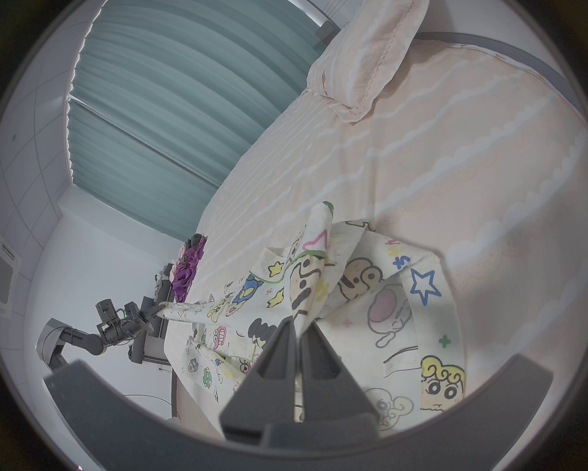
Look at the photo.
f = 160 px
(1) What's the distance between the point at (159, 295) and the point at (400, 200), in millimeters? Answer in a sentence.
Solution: The real-world distance between the point at (159, 295) and the point at (400, 200) is approximately 2913mm.
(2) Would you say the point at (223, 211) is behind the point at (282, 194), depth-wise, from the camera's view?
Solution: Yes.
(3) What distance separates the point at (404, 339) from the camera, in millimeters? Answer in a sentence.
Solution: The depth of the point at (404, 339) is 88mm.
